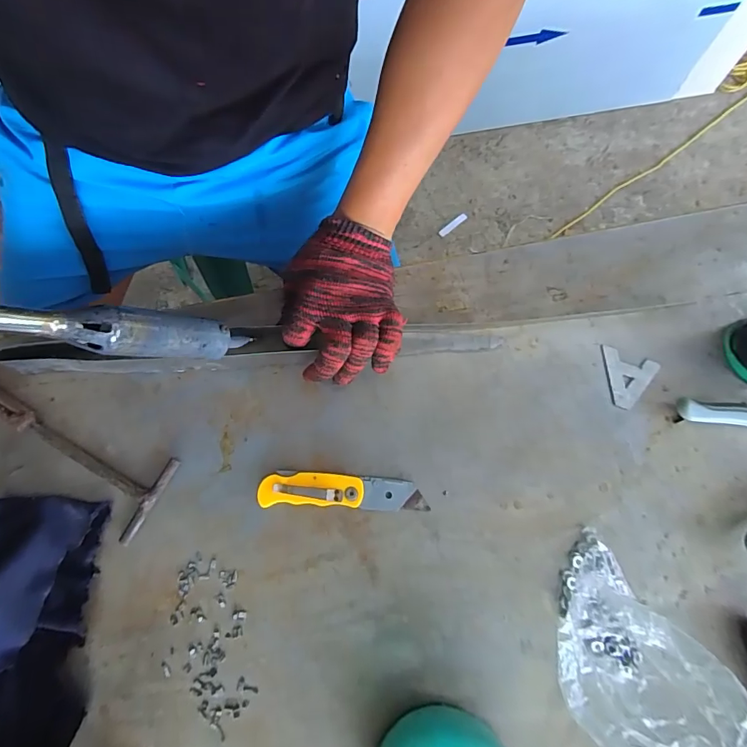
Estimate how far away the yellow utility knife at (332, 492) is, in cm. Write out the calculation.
Edge pixels: (257, 489), (421, 494)
Physical size parallel to the image plane ≈ 14.3 cm
Apparent size = √((421 - 257)² + (494 - 489)²) = 164 px
Focal length ≈ 440 px
Depth = focal length × physical size / apparent size = 440 × 14.3 / 164 = 38.4 cm
